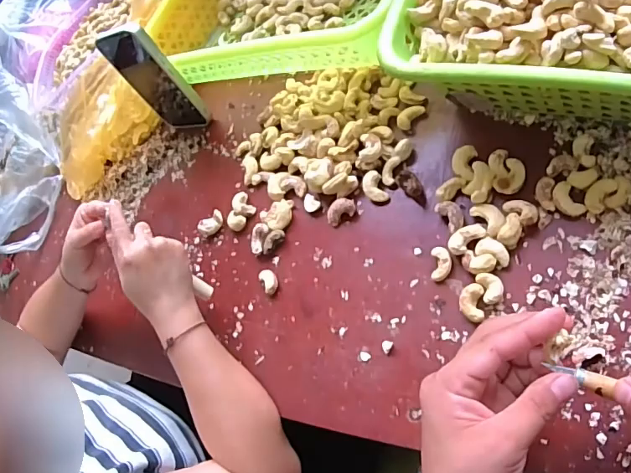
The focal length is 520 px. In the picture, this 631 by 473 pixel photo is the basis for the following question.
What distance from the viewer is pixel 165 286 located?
39.8cm

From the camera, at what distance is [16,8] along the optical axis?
2.760ft

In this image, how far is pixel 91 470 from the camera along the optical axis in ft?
1.18

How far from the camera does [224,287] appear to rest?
1.542ft

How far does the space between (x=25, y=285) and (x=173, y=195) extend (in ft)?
1.15

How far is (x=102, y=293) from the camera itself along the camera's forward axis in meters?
0.53

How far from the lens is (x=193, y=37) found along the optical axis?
615mm

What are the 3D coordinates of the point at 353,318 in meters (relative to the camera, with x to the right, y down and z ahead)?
(0.029, 0.063, 0.393)

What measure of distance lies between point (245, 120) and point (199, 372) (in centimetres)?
27.5

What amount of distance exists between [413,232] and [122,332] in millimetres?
314

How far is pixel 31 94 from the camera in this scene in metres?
0.77

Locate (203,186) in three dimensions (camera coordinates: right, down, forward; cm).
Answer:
(-12.0, -5.3, 53.6)

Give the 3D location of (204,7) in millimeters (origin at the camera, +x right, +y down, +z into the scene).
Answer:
(-160, -299, 624)

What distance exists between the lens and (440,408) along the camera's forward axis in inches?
9.55

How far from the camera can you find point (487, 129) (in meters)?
0.39
